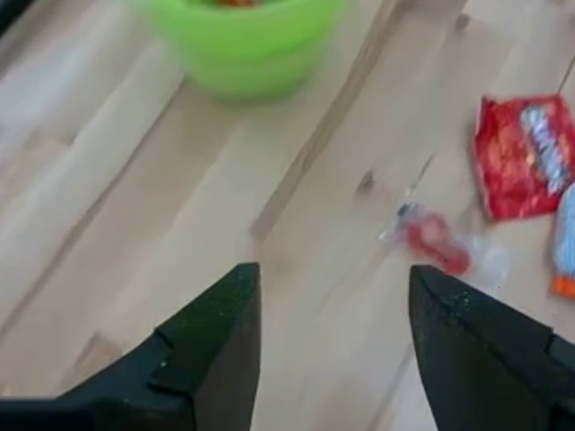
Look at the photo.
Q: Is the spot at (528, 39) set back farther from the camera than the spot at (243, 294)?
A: Yes.
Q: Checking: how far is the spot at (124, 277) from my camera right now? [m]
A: ~0.332 m.
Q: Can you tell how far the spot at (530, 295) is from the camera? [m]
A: ~0.329 m.
